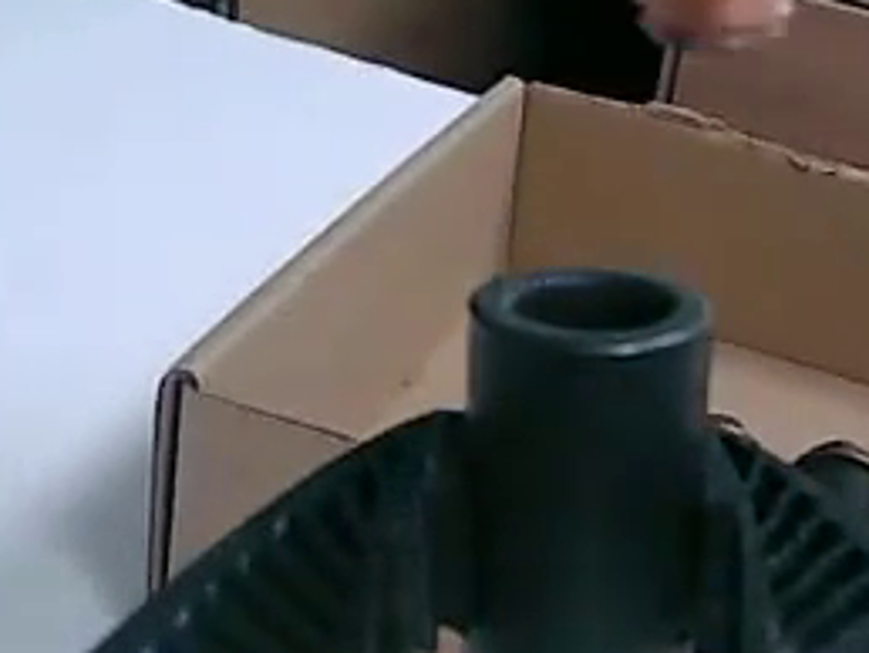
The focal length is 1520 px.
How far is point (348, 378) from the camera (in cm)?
26.8
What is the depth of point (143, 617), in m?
0.104
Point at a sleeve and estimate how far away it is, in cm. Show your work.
Position in the image: (591, 445)
Edges: (475, 516), (708, 520)
Span in the image = sqrt((708 - 475)**2 + (520 - 516)**2) = 233 px
Real span ~ 1.9 cm
Distance = focal length * real span / span in the image = 1520 * 1.9 / 233 = 12.4 cm
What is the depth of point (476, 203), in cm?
31.8
